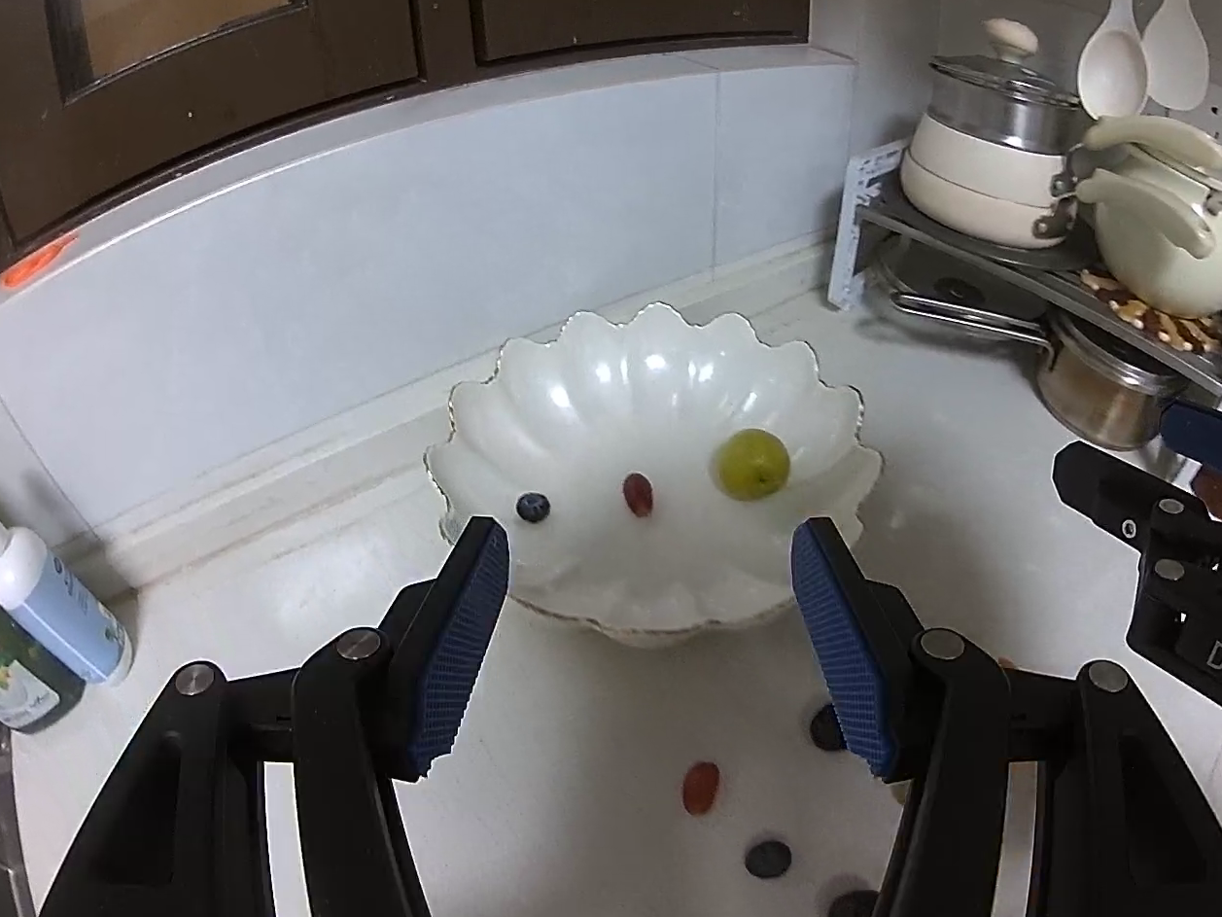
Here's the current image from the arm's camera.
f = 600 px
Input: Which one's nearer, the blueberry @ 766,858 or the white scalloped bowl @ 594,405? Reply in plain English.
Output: I'd say the blueberry.
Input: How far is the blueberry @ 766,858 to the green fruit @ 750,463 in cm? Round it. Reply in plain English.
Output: About 24 centimetres apart.
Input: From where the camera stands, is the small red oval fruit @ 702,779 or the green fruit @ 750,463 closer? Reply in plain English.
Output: The small red oval fruit is closer.
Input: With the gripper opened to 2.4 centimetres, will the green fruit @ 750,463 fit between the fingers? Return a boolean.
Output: False
